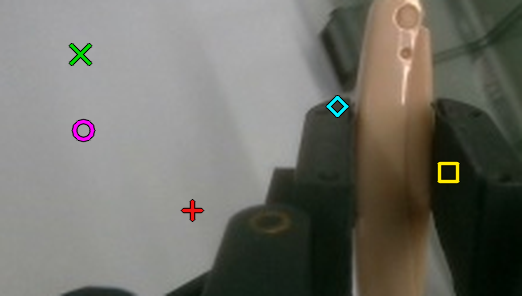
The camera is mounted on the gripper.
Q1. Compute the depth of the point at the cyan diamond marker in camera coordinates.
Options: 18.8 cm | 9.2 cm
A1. 9.2 cm

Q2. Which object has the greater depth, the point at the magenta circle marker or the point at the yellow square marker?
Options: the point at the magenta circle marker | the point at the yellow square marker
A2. the point at the magenta circle marker

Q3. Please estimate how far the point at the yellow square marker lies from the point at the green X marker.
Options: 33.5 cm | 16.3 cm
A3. 16.3 cm

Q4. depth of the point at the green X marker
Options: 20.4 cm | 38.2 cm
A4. 20.4 cm

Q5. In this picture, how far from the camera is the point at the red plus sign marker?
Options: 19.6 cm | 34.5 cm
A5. 19.6 cm

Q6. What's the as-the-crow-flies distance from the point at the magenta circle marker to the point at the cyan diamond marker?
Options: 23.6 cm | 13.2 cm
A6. 13.2 cm

